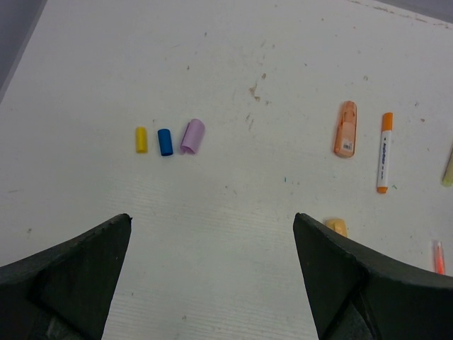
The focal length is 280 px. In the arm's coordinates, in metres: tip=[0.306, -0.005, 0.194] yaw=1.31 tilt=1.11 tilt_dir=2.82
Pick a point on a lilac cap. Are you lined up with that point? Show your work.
Lilac cap: pixel (194, 134)
Spot straight below the gripper: (200, 233)
Gap right in the image ≈ -0.012 m
Gap up in the image ≈ 0.117 m
Image right, in the arm's axes = (cos(yaw), sin(yaw)) = (cos(1.31), sin(1.31)) = (0.258, 0.966)
Image up, in the arm's axes = (-sin(yaw), cos(yaw)) = (-0.966, 0.258)
Move = gap right × image right + gap up × image up = -0.012 × (0.258, 0.966) + 0.117 × (-0.966, 0.258) = (-0.116, 0.019) m
New position = tip + move = (0.306, -0.005) + (-0.116, 0.019) = (0.190, 0.014) m
Length of the move = √((-0.116)² + 0.019²) = 0.118 m
Lined up (within 0.02 m)? 0.118 ≥ 0.02, so no
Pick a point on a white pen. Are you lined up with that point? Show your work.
White pen: pixel (387, 120)
Spot straight below the gripper: (200, 233)
Gap right in the image ≈ 0.266 m
Gap up in the image ≈ 0.164 m
Image right, in the arm's axes = (cos(yaw), sin(yaw)) = (cos(1.31), sin(1.31)) = (0.258, 0.966)
Image up, in the arm's axes = (-sin(yaw), cos(yaw)) = (-0.966, 0.258)
Move = gap right × image right + gap up × image up = 0.266 × (0.258, 0.966) + 0.164 × (-0.966, 0.258) = (-0.090, 0.299) m
New position = tip + move = (0.306, -0.005) + (-0.090, 0.299) = (0.216, 0.294) m
Length of the move = √((-0.090)² + 0.299²) = 0.312 m
Lined up (within 0.02 m)? 0.312 ≥ 0.02, so no
